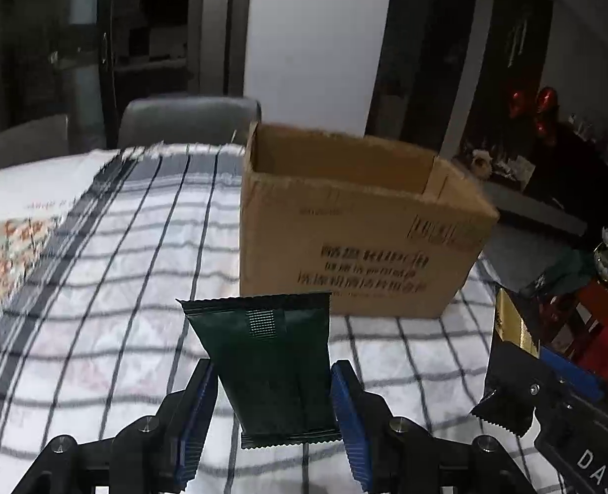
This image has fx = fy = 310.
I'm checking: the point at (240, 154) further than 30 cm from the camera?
yes
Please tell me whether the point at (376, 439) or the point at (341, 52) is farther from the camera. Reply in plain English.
Probably the point at (341, 52).
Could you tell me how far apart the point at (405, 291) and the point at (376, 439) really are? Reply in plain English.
About 24.1 cm.
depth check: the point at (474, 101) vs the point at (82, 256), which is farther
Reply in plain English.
The farther one is the point at (474, 101).
